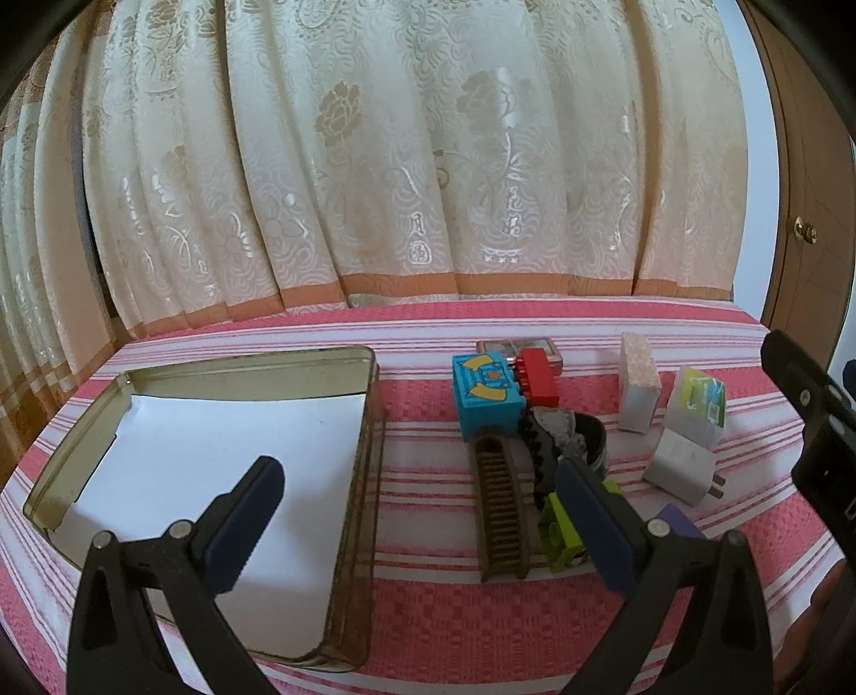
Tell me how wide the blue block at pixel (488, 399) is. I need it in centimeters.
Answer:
approximately 4.3 centimeters
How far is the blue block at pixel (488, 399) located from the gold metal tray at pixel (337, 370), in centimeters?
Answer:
approximately 11.0 centimeters
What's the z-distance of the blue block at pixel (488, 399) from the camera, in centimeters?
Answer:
approximately 20.8 centimeters
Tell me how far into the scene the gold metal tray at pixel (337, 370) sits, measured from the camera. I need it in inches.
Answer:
approximately 9.3 inches
